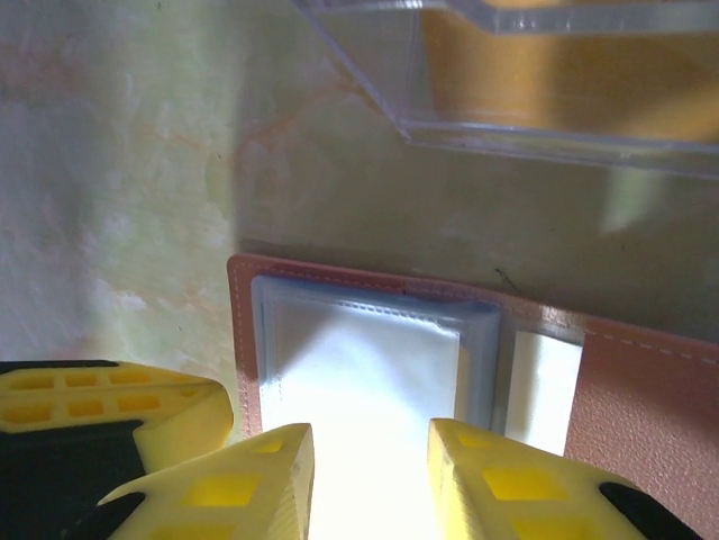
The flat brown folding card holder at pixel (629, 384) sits 0.08 m from the camera.
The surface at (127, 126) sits 0.15 m from the camera.
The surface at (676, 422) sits 0.08 m from the camera.
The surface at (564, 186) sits 0.09 m from the camera.
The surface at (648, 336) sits 0.08 m from the camera.
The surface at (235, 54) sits 0.12 m from the camera.
